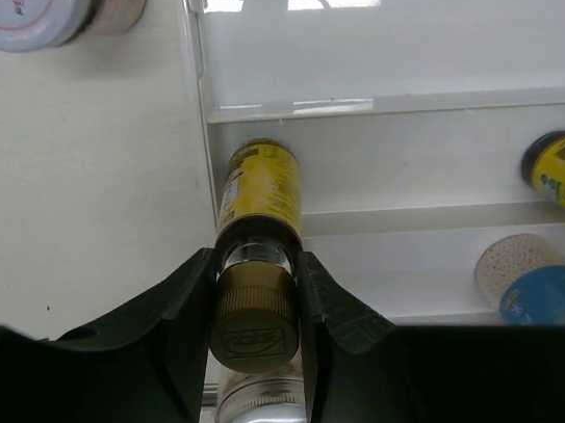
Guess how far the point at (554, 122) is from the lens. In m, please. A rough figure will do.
roughly 0.27 meters
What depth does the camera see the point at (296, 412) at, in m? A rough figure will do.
roughly 0.17 meters
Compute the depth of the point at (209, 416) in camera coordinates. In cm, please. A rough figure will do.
roughly 39 centimeters
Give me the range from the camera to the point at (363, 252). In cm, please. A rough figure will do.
roughly 31 centimeters
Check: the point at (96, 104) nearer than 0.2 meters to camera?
no
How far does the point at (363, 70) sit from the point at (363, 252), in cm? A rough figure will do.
roughly 13 centimeters
